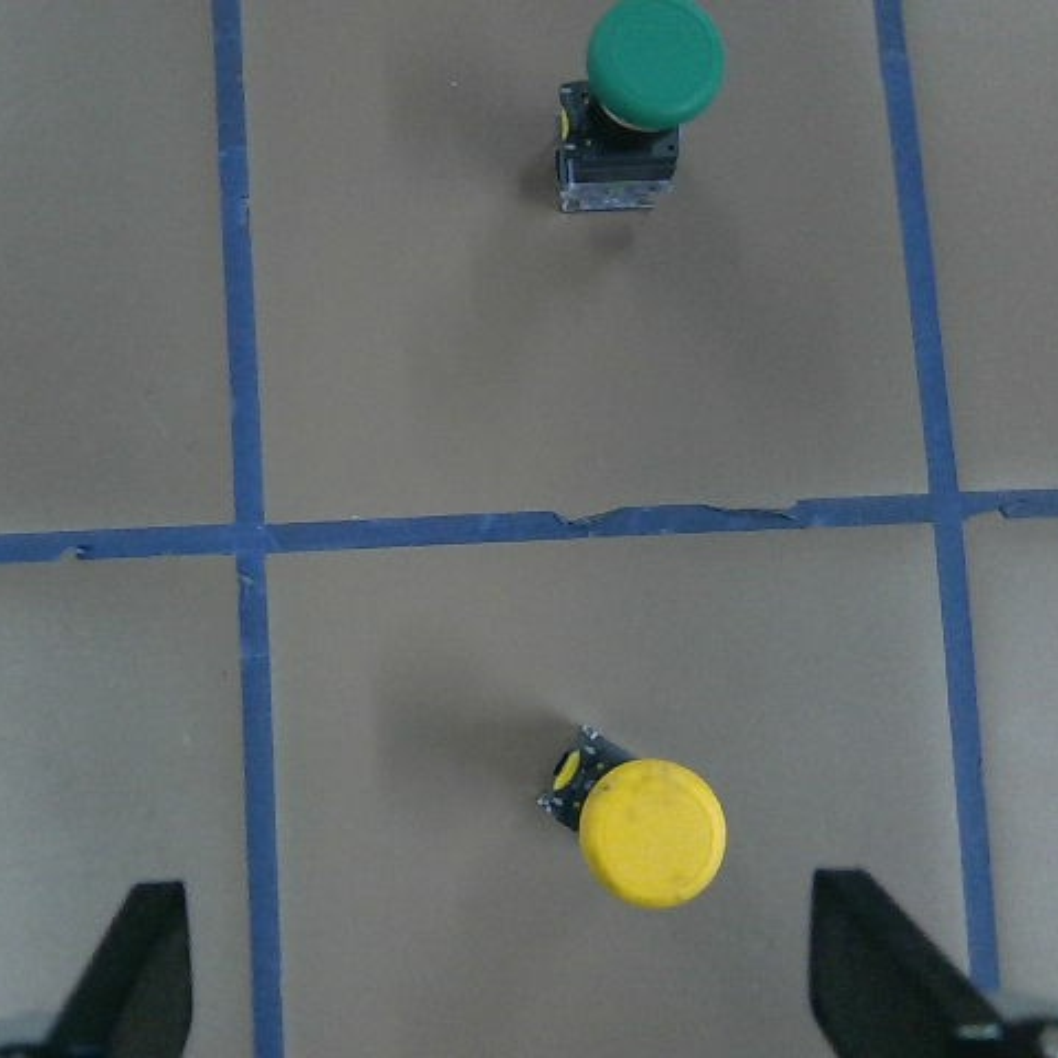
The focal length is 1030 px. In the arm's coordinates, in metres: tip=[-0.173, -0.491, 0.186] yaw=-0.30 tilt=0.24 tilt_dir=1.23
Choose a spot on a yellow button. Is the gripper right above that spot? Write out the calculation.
Yellow button: pixel (655, 821)
Going straight down, the gripper lands at: (450, 773)
Gap right in the image ≈ 0.048 m
Gap up in the image ≈ -0.003 m
Image right, in the arm's axes = (cos(yaw), sin(yaw)) = (cos(-0.30), sin(-0.30)) = (0.955, -0.296)
Image up, in the arm's axes = (-sin(yaw), cos(yaw)) = (0.296, 0.955)
Move = gap right × image right + gap up × image up = 0.048 × (0.955, -0.296) + (-0.003) × (0.296, 0.955) = (0.045, -0.017) m
Goal = tip + move = (-0.173, -0.491) + (0.045, -0.017) = (-0.128, -0.508) m
Length of the move = √(0.045² + (-0.017)²) = 0.048 m
Lined up (within 0.02 m)? 0.048 ≥ 0.02, so no
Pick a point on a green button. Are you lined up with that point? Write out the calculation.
Green button: pixel (655, 49)
Going straight down, the gripper lands at: (450, 773)
Gap right in the image ≈ 0.058 m
Gap up in the image ≈ 0.202 m
Image right, in the arm's axes = (cos(yaw), sin(yaw)) = (cos(-0.30), sin(-0.30)) = (0.955, -0.296)
Image up, in the arm's axes = (-sin(yaw), cos(yaw)) = (0.296, 0.955)
Move = gap right × image right + gap up × image up = 0.058 × (0.955, -0.296) + 0.202 × (0.296, 0.955) = (0.115, 0.176) m
Goal = tip + move = (-0.173, -0.491) + (0.115, 0.176) = (-0.058, -0.315) m
Length of the move = √(0.115² + 0.176²) = 0.210 m
Lined up (within 0.02 m)? 0.210 ≥ 0.02, so no
